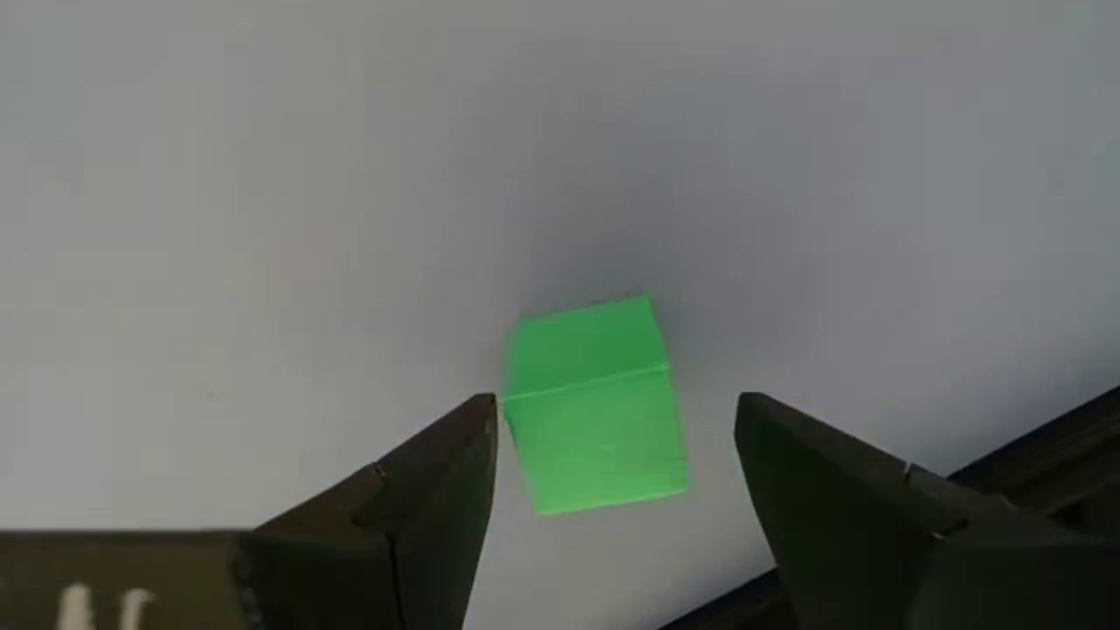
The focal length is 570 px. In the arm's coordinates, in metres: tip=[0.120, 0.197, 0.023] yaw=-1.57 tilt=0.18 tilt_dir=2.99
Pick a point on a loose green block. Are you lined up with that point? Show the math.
Loose green block: at (595, 406)
Where the gripper would land: (618, 412)
Error right in the picture: about -0.004 m
Error up in the picture: about 0.006 m
Picture right, in the arm's axes = (cos(yaw), sin(yaw)) = (cos(-1.57), sin(-1.57)) = (0.001, -1.000)
Picture up, in the arm's axes = (-sin(yaw), cos(yaw)) = (1.000, 0.001)
Move = error right * picture right + error up * picture up = -0.004 * (0.001, -1.000) + 0.006 * (1.000, 0.001) = (0.006, 0.004) m
Goal = tip + move = (0.120, 0.197) + (0.006, 0.004) = (0.126, 0.201) m
Distance to move = sqrt(0.006^2 + 0.004^2) = 0.007 m
Lined up (within 0.02 m)? 0.007 < 0.02, so yes
